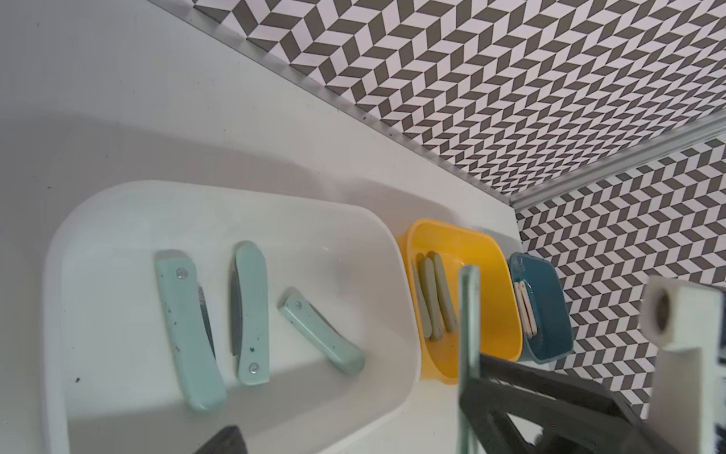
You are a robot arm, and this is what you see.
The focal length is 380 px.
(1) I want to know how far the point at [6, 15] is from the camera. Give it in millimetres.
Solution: Seen from the camera, the point at [6, 15] lies at a depth of 271 mm.
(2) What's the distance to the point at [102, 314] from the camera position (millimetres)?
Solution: The point at [102, 314] sits 258 mm from the camera.
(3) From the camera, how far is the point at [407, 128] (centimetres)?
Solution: The point at [407, 128] has a depth from the camera of 59.1 cm.
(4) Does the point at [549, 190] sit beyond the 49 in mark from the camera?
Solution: Nope
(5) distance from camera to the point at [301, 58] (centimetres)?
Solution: Looking through the camera, the point at [301, 58] is about 45.0 cm away.
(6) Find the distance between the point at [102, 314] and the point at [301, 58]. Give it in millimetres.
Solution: Measured point to point, the point at [102, 314] and the point at [301, 58] are 314 mm apart.
